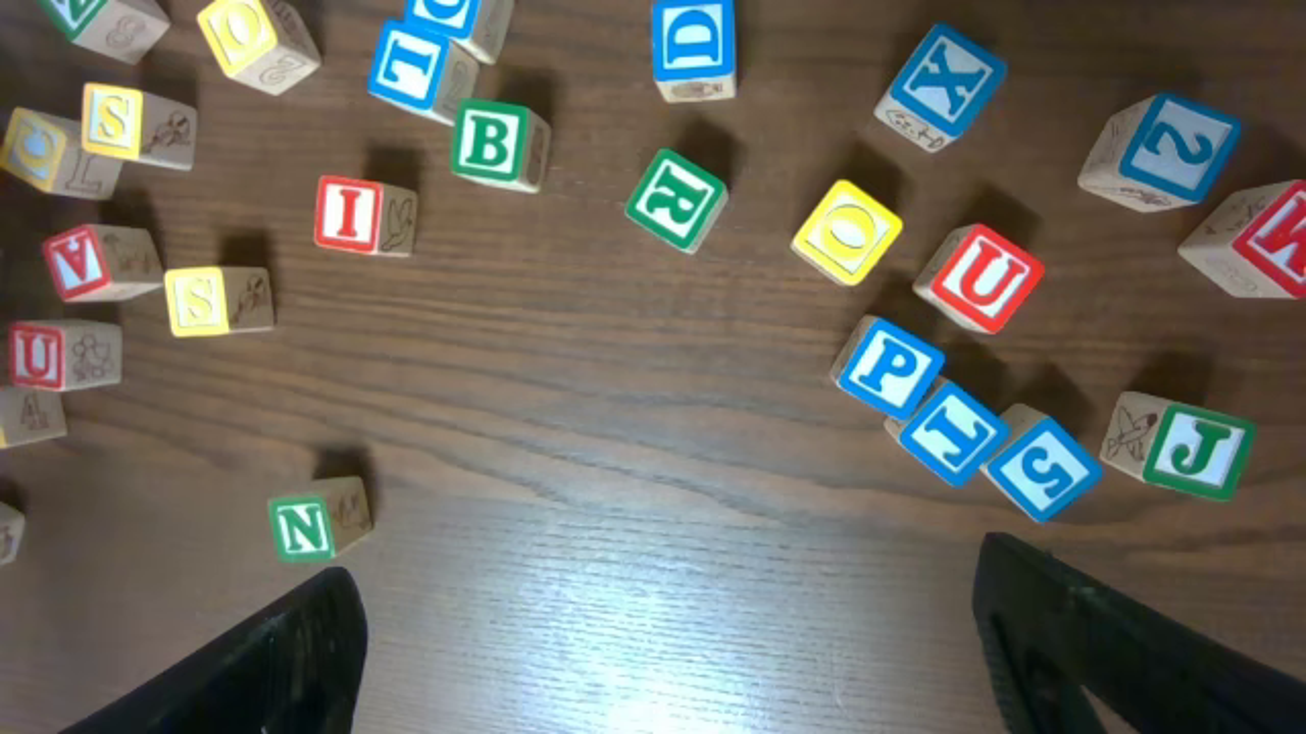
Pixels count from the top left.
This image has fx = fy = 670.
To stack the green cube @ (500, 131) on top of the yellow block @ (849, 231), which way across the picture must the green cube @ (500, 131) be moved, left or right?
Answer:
Right.
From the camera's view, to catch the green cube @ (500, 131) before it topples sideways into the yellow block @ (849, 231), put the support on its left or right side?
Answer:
Right.
